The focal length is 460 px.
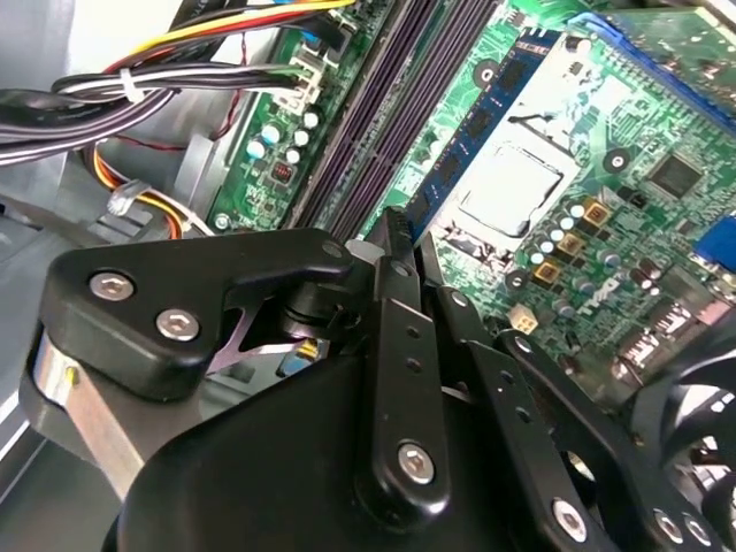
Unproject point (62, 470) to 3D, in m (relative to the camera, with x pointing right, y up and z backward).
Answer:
(-0.132, -0.086, -0.196)

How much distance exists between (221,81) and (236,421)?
120 mm

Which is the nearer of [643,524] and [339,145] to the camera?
[643,524]

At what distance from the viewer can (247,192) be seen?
0.216 metres

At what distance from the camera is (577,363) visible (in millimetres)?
267

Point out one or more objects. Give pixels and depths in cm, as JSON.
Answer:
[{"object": "motherboard", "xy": [644, 150], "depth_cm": 20.7}]

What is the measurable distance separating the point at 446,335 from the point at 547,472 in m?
0.043

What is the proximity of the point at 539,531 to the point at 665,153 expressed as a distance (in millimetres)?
205

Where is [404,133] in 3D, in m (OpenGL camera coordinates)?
(0.017, 0.061, -0.200)

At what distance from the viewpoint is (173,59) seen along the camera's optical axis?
143 mm

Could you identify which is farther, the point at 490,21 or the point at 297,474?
the point at 490,21

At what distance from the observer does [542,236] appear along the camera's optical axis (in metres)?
0.227

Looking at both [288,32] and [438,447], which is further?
[288,32]

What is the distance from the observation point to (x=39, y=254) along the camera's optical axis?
0.157 meters

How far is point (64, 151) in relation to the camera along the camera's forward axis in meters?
0.152

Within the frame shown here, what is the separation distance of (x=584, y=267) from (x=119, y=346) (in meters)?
0.229

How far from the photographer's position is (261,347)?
10.4cm

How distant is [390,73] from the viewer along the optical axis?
18.6 cm
